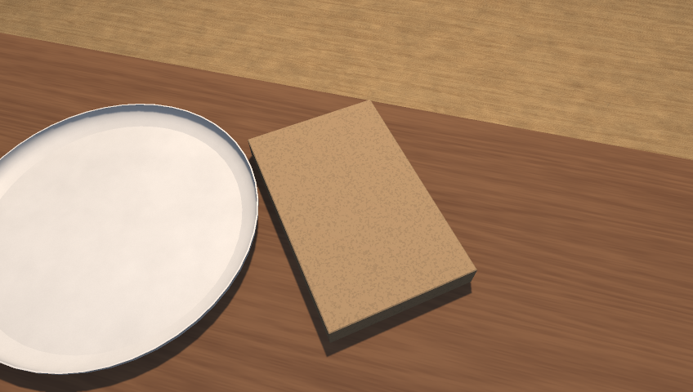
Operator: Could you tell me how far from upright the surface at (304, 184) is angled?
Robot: 90 deg
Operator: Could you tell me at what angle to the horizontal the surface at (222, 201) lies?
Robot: 0 deg
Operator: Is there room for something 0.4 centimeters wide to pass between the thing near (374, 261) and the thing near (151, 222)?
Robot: yes
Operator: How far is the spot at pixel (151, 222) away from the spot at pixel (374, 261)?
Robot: 19.9 centimeters
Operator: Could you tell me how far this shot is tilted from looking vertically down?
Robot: 32 deg
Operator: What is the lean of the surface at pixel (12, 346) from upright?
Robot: 68 deg
